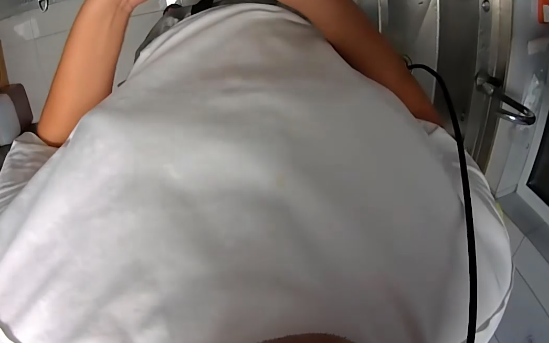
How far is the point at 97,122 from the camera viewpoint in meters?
0.236

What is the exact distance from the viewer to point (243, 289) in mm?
181

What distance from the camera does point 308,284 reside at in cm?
19.0

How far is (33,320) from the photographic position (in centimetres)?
15.4

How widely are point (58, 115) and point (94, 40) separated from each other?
10.4 cm

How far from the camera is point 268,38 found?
13.75 inches

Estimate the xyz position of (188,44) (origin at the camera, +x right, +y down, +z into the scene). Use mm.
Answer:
(-91, -135, 319)

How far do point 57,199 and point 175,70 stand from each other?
167 millimetres

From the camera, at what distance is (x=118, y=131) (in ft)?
0.766

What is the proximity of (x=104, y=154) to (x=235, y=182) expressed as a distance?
103 mm

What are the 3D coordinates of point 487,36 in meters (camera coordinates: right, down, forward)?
(0.695, -0.369, 0.791)

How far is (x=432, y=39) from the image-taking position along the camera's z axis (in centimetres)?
96.6

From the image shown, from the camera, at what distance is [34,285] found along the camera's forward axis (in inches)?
6.59

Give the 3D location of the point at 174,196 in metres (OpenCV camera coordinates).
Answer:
(-0.068, 0.019, 0.216)

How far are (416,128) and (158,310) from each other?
243mm

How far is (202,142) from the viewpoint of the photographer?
9.33 inches
